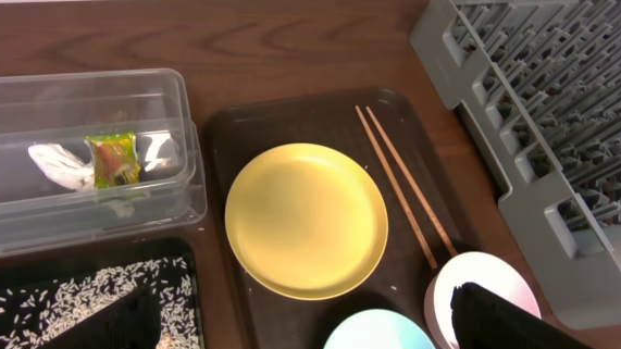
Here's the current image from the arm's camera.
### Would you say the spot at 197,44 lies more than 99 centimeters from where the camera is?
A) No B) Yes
A

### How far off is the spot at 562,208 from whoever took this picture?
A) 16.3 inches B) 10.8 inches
A

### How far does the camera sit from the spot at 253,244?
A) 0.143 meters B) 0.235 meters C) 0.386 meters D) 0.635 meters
C

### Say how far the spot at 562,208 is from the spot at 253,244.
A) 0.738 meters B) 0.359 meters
B

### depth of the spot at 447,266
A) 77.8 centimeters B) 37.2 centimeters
B

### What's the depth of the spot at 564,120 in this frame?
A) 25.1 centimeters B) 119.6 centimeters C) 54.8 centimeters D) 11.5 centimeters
C

